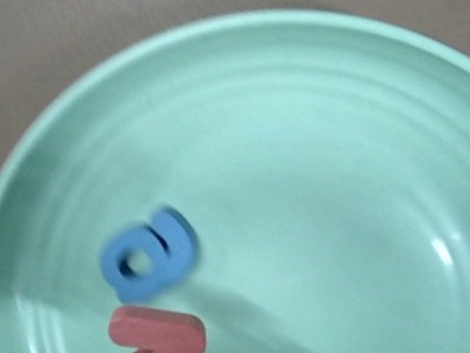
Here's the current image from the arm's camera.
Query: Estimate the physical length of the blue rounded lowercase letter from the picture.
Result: 3 centimeters
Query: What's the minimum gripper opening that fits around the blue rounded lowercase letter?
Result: 2 centimeters
